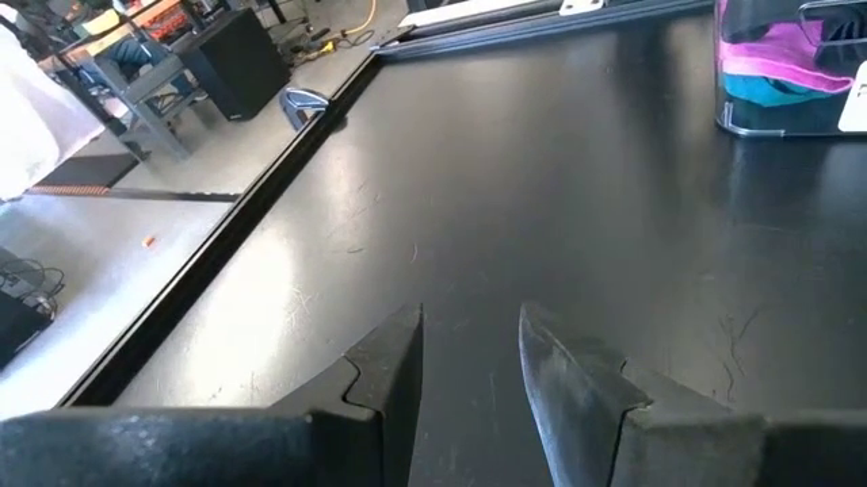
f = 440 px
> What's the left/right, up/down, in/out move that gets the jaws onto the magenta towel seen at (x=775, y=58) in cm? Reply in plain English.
To get to the magenta towel: 20.8 centimetres to the right, 7.5 centimetres up and 21.0 centimetres forward.
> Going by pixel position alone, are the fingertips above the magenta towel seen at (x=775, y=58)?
No.
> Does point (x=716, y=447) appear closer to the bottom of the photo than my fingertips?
Yes.
